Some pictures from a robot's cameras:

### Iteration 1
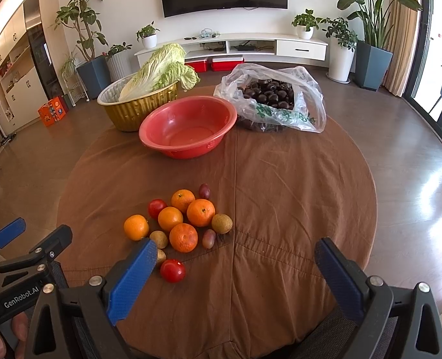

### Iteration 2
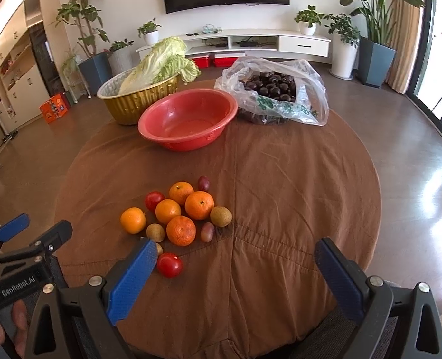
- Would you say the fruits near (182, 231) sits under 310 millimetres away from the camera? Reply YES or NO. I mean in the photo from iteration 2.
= YES

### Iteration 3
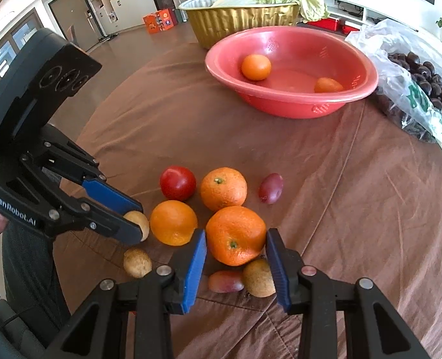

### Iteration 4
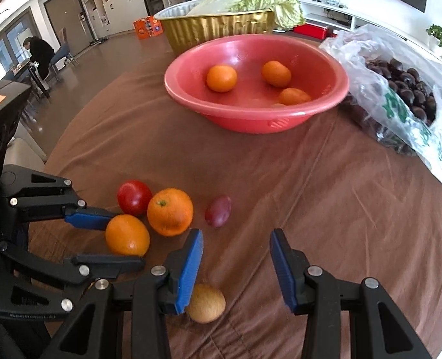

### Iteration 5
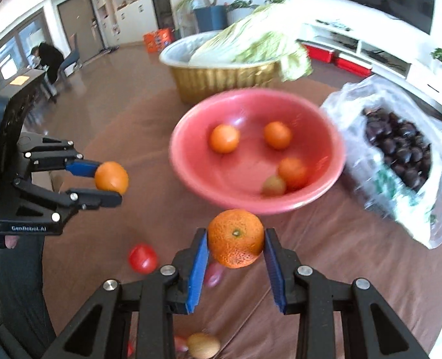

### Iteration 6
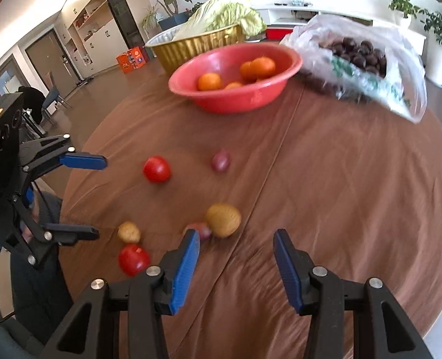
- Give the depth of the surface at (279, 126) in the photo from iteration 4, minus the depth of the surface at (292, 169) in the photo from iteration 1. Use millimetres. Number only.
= -163
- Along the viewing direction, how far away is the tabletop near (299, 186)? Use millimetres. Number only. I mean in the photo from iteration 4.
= 159
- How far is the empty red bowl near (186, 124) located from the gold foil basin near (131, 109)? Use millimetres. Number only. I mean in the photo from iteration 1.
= 139
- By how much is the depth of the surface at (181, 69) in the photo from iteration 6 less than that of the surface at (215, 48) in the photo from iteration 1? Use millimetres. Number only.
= 1646
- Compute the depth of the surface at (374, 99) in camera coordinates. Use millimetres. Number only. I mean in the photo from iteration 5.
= 211
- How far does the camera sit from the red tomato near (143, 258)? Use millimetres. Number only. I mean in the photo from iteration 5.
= 170
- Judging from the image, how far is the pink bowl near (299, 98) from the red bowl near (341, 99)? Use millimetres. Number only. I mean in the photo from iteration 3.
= 35
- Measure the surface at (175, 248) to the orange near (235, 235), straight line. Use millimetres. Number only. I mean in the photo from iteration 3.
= 64
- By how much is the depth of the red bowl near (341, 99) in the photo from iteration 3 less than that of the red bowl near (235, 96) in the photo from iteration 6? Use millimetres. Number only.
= 85
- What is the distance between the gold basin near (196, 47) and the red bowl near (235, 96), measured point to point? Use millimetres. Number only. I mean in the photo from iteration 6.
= 205
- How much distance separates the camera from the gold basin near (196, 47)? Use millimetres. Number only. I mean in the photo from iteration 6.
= 319
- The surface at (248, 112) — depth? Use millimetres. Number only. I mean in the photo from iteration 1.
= 378
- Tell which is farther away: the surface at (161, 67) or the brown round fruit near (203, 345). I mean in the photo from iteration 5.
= surface at (161, 67)
